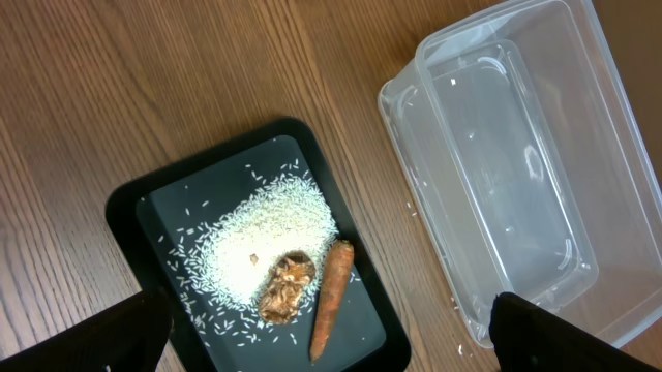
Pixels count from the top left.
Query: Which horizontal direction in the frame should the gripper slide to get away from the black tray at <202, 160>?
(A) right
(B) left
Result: A
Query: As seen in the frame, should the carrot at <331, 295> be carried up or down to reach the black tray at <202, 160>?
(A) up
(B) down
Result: A
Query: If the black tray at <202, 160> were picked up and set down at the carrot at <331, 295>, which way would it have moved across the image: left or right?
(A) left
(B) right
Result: B
